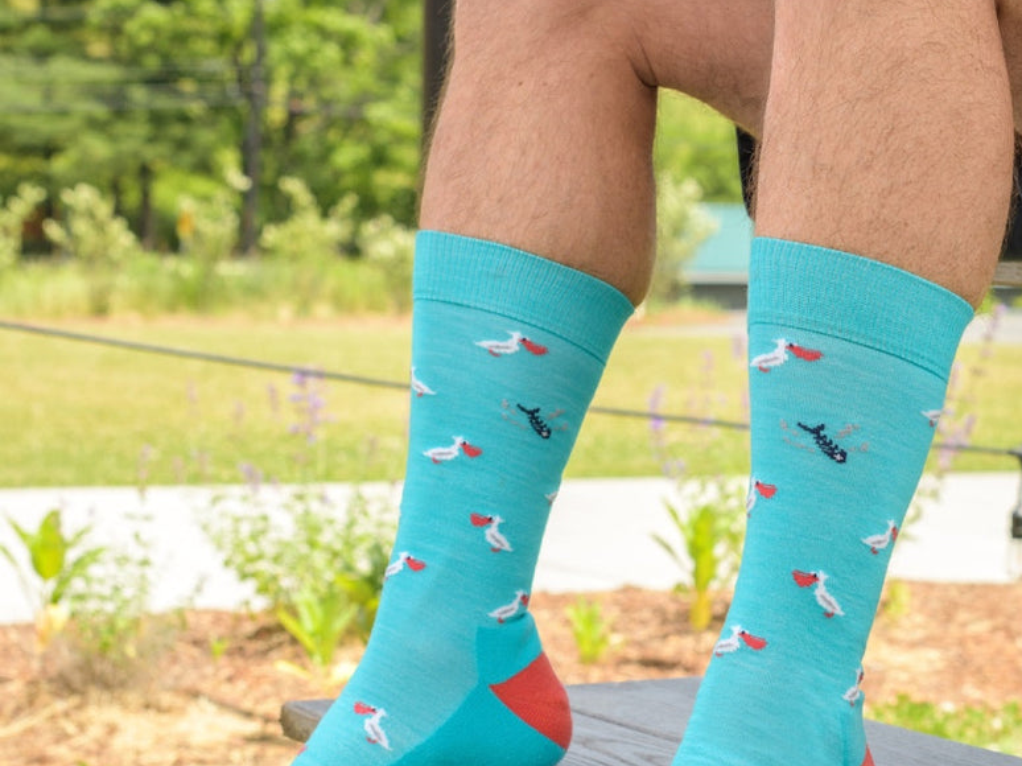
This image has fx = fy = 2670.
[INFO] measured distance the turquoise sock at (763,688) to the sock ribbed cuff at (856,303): 0.6 ft
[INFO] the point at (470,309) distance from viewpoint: 4.7 ft
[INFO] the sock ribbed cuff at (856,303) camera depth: 4.0 ft
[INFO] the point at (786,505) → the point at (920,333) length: 0.3 ft
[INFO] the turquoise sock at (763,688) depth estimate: 4.1 ft
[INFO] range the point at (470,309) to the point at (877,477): 1.0 ft
